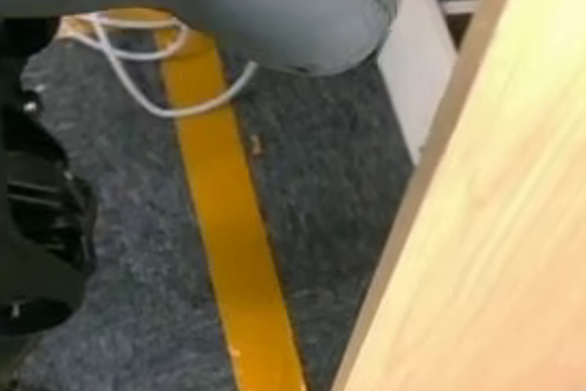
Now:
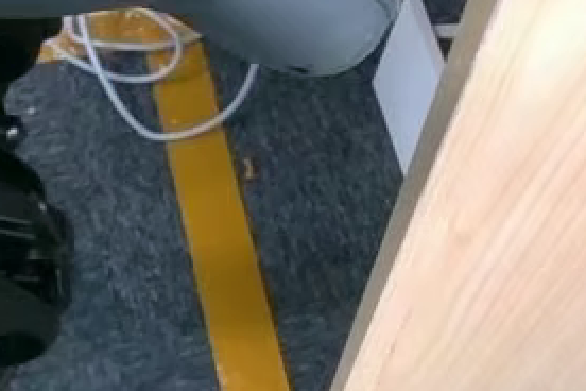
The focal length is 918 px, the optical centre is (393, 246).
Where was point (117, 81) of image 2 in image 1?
[126, 59]
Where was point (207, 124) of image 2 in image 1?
[214, 100]
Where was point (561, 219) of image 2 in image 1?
[573, 186]
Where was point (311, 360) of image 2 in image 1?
[319, 332]
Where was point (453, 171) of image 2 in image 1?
[472, 136]
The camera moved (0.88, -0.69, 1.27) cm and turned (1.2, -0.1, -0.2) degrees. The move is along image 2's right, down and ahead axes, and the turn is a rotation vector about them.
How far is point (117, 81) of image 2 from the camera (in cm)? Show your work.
Same point in image 1: (126, 59)
Lens distortion: small
Corrected for the turn = (126, 59) rotated by (-1.2, 0.1, 0.2) degrees = (129, 78)
Disparity in x = 129 - 117 = 12 px
Pixels from centre = 129 - 393 = -264 px
Depth = (focal length · move right - pixels from centre · move ahead) / disparity = (918 · 0.88 - (-264) · 1.27) / 12 = (807.84 - (-335.28)) / 12 = 1143.12 / 12 = 95.3 cm
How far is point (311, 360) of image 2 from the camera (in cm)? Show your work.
Same point in image 1: (319, 332)
Lens distortion: small
Corrected for the turn = (319, 332) rotated by (-1.2, 0.1, 0.2) degrees = (320, 351)
Disparity in x = 320 - 311 = 9 px, too small to triangulate
Depth by eye ≈ 85.2 cm
